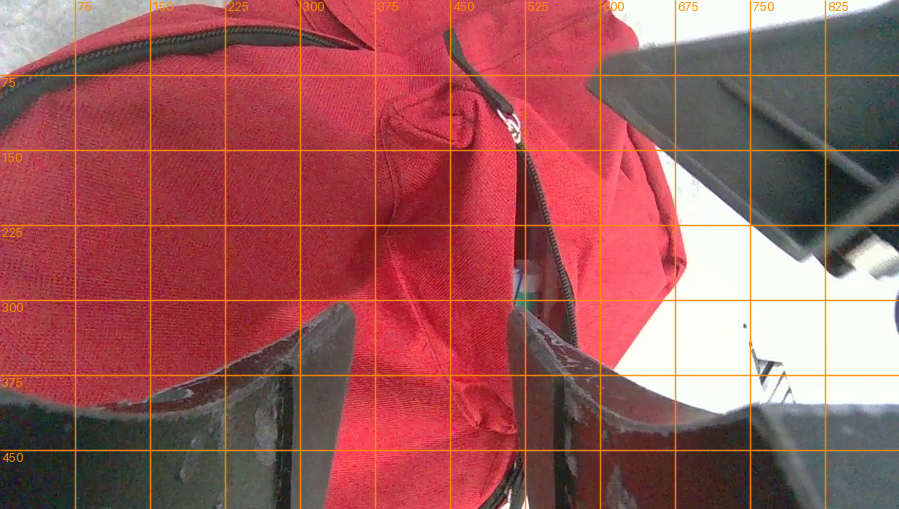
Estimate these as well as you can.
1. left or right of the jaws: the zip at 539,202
right
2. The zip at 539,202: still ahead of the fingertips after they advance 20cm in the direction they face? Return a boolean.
false
